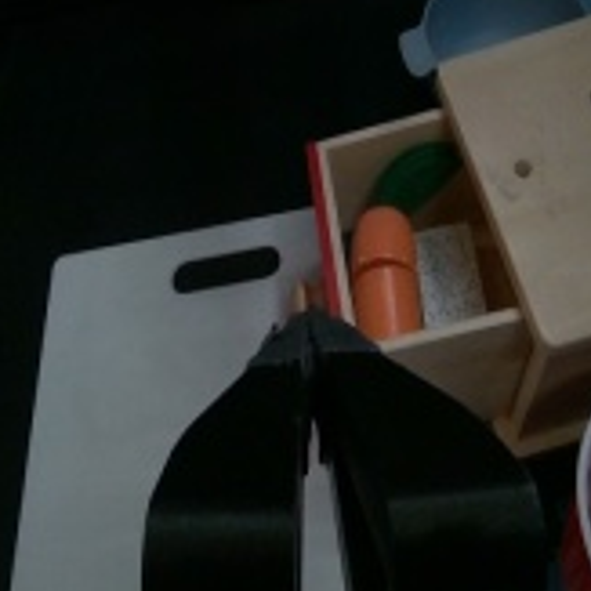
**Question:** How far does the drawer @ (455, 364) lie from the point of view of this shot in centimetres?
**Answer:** The drawer @ (455, 364) sits about 29.1 centimetres away.

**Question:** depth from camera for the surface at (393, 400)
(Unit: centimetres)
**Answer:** The depth is 9.7 centimetres.

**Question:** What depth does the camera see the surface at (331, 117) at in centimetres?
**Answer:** 48.6 centimetres, roughly.

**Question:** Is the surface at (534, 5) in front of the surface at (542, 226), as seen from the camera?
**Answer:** nope

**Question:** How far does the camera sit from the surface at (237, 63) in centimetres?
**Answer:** Close to 53.3 centimetres.

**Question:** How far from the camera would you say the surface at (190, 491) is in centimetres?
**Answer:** 7.7 centimetres or so.

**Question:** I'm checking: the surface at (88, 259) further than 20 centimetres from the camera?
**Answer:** yep

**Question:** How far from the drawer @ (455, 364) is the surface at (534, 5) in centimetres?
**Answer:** 27.7 centimetres or so.

